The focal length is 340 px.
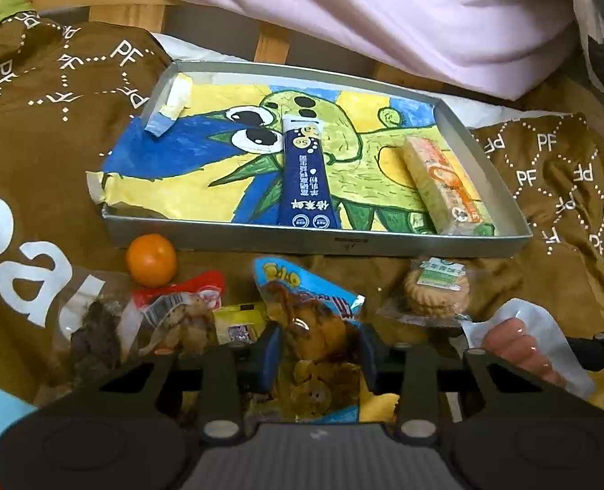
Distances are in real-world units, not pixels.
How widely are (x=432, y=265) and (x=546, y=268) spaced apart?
172 mm

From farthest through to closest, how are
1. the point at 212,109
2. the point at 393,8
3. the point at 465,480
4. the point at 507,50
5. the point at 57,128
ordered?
the point at 507,50, the point at 393,8, the point at 212,109, the point at 57,128, the point at 465,480

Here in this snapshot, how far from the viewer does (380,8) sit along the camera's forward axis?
1.174ft

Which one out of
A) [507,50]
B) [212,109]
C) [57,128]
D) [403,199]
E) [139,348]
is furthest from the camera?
[507,50]

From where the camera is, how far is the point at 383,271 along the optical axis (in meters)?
0.252

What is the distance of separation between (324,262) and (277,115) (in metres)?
0.187

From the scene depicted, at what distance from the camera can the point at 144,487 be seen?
4.1cm

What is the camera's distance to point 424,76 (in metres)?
0.436

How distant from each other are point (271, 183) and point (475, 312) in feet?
0.644

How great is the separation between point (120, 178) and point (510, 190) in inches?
16.73

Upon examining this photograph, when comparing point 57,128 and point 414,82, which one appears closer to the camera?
point 57,128

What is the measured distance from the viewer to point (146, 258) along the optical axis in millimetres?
185

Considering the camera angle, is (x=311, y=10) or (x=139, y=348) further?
(x=311, y=10)

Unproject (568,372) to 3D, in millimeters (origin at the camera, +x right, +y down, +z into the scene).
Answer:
(156, 75, 141)

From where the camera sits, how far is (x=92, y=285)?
0.567 ft

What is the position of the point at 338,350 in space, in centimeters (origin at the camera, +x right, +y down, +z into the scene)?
(1.6, 4.6, 14.2)

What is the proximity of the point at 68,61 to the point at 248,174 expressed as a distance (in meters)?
0.242

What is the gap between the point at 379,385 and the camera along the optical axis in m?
0.093

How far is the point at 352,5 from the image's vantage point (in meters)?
0.346

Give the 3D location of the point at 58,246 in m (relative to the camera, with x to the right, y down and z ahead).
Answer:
(-0.154, 0.000, 0.172)

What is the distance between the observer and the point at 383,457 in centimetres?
5.1

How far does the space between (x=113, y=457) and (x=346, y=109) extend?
1.299 feet

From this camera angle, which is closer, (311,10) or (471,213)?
(471,213)
